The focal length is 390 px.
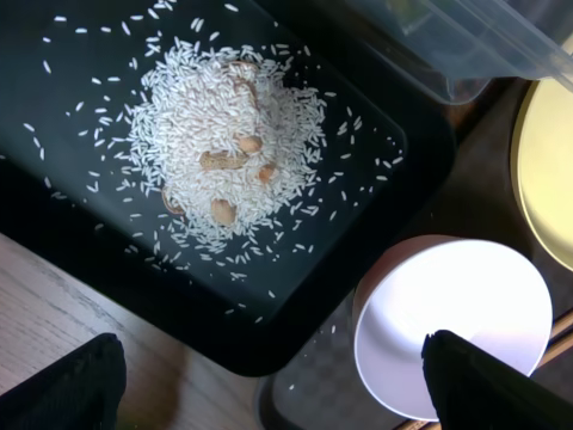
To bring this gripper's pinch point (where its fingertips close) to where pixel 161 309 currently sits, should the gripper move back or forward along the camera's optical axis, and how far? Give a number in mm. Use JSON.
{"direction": "forward", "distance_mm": 133}

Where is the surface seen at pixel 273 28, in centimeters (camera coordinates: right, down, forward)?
(-0.7, -10.5, 21.8)

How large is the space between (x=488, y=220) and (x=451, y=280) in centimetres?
4.7

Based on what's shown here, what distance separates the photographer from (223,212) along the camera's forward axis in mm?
236

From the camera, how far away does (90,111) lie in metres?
0.218

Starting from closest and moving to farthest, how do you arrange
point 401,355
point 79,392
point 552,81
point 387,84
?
point 79,392 → point 387,84 → point 552,81 → point 401,355

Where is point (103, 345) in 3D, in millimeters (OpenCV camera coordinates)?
(-42, 30, 86)

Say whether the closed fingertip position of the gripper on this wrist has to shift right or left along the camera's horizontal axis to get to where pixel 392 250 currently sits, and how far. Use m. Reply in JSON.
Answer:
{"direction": "right", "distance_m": 0.070}

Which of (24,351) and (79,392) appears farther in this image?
(24,351)

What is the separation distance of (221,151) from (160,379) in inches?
6.72

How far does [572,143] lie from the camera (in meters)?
0.253

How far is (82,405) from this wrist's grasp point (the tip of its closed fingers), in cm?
4.2

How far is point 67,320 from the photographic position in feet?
0.832

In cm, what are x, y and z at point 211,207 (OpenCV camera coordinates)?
(-4.6, -0.5, 23.5)

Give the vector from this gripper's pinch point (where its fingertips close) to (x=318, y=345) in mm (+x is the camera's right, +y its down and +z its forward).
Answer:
(27, 59, 180)

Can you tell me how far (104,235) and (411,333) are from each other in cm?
21.6

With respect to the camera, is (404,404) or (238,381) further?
(238,381)

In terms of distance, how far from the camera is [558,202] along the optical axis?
26.3 cm

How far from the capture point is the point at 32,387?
6.6 centimetres

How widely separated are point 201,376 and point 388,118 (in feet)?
0.712

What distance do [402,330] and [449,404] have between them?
200mm

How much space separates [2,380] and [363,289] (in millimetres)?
254

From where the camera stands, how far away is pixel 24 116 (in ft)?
0.706

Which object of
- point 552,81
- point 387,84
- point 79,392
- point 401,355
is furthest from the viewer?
point 401,355

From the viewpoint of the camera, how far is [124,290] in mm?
219

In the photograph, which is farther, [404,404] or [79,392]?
[404,404]

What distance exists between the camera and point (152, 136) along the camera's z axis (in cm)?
22.4
